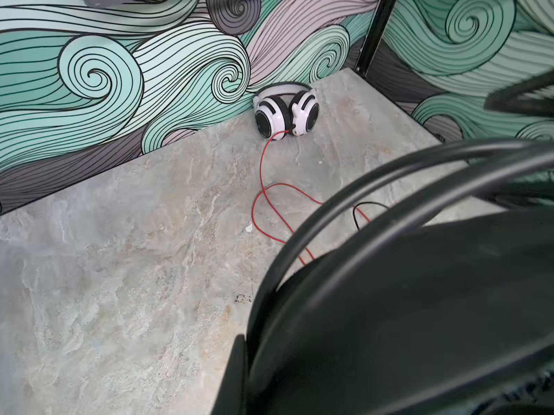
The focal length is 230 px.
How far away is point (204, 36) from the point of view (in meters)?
0.50

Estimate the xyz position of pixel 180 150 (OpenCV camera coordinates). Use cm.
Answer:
(-25.7, -14.0, 59.0)

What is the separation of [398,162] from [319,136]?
0.60 m

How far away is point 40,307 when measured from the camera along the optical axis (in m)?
0.39

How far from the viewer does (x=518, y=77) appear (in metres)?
0.58

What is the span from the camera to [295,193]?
1.833 ft

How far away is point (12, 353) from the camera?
348mm

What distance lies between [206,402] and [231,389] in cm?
38.9

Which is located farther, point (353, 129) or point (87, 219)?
point (353, 129)

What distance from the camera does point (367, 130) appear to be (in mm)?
679

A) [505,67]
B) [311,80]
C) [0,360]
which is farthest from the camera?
[311,80]

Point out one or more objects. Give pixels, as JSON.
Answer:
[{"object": "dark headband", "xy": [283, 88]}]

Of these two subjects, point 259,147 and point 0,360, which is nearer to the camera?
point 0,360

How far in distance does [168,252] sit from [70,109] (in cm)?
34.0

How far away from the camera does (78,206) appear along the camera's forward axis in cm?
48.8

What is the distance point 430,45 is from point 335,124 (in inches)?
11.91

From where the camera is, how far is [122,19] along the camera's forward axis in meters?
0.40

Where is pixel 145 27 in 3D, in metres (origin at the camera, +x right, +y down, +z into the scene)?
(-0.251, -0.321, 0.425)
